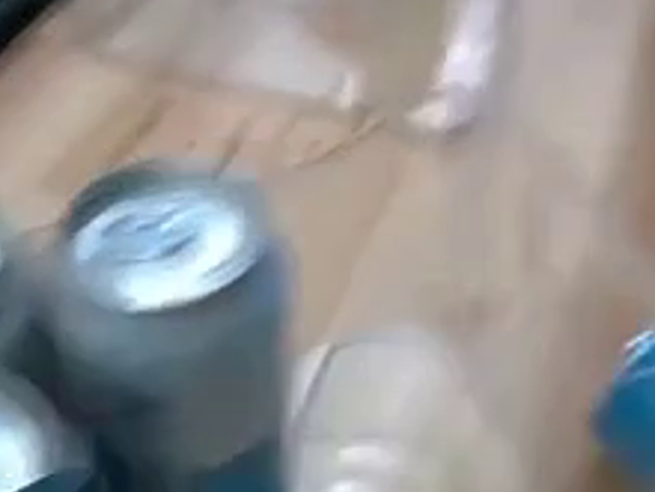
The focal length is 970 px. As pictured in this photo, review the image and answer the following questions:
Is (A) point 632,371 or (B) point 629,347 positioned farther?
(B) point 629,347

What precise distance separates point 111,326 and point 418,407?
16.6cm

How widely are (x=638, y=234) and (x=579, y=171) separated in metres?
0.048

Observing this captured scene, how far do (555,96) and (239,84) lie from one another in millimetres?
166

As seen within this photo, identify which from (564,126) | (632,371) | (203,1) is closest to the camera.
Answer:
(632,371)

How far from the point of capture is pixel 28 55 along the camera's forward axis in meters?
0.533

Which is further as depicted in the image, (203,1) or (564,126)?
(203,1)

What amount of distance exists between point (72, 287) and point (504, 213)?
26.0 centimetres

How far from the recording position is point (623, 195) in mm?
465

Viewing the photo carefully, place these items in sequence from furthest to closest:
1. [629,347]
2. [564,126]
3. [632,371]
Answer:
[564,126] → [629,347] → [632,371]

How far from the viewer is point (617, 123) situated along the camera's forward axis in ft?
1.659

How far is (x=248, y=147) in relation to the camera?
0.483 meters

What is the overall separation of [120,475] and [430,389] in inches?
5.65

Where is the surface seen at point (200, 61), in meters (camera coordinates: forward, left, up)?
(0.533, 0.069, 0.098)

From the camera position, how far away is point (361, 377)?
380mm

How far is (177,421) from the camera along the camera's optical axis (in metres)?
0.254

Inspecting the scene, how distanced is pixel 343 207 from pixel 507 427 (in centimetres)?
13.7

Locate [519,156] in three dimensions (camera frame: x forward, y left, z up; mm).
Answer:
(483, -94, 43)

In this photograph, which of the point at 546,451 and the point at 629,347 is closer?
the point at 546,451

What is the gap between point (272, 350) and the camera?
26.5 cm

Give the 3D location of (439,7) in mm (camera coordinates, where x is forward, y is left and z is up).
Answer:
(579, -64, 137)

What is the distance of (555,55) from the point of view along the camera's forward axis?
1.795ft

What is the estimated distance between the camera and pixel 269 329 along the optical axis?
0.846 ft
